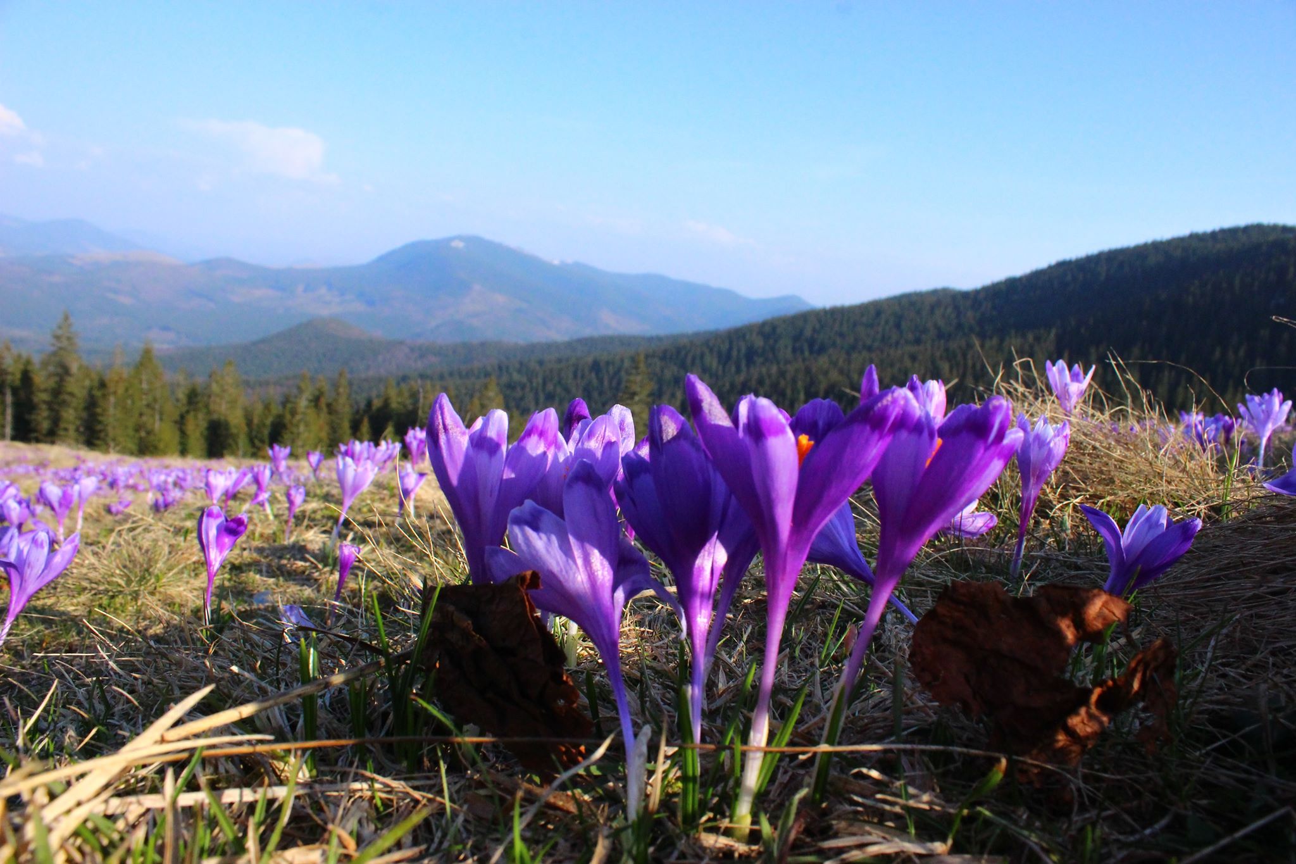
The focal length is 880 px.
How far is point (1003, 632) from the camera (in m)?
0.238
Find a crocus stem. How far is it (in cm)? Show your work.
Position in the image: (759, 719)
Endpoints: (740, 838), (779, 602)
Span in pixels = √((779 − 740)² + (838 − 602)²) = 239 px
True span ≈ 6.1 cm
Distance = focal length × true span ÷ span in pixels = 880 × 6.1 ÷ 239 = 22.5 cm
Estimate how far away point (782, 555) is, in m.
0.231
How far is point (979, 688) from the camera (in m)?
0.241
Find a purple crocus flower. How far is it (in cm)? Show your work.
Position in the image: (790, 503)
Endpoints: (739, 821), (786, 417)
Span in pixels = √((786 − 739)² + (821 − 417)²) = 407 px
True span ≈ 10.0 cm
Distance = focal length × true span ÷ span in pixels = 880 × 10.0 ÷ 407 = 21.6 cm
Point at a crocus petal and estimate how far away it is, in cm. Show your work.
Position in the image: (847, 459)
Endpoints: (796, 523), (898, 388)
Span in pixels = √((898 − 796)² + (523 − 388)²) = 169 px
True span ≈ 4.2 cm
Distance = focal length × true span ÷ span in pixels = 880 × 4.2 ÷ 169 = 21.9 cm
